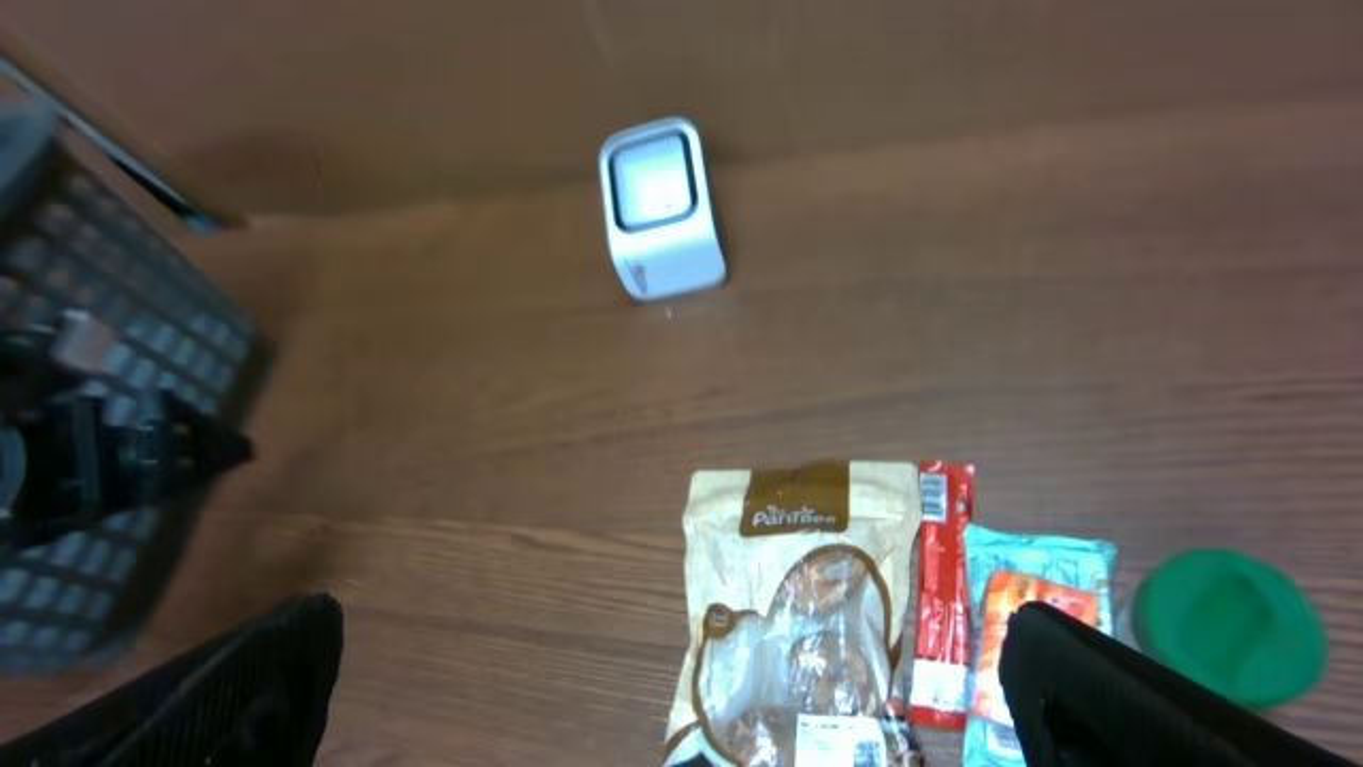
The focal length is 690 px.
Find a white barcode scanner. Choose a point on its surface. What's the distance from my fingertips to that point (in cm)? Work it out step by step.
Where the fingertips would meet: pixel (674, 634), depth ≈ 9.5 cm
White barcode scanner: pixel (654, 188), depth ≈ 56.3 cm
Ahead = object depth − fingertip depth = 56.3 − 9.5 = 46.8 cm
Right of the fingertips ≈ -1.7 cm
Down from the fingertips ≈ -19.1 cm
Distance = √(ahead² + right² + down²) = √(46.8² + (-1.7)² + (-19.1)²) = 50.6 cm
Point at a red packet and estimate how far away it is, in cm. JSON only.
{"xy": [940, 672], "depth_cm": 38.3}
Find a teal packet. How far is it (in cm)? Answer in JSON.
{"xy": [1068, 561], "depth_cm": 36.5}
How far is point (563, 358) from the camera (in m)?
0.60
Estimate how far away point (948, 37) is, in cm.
52.1
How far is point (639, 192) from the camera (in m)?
0.57
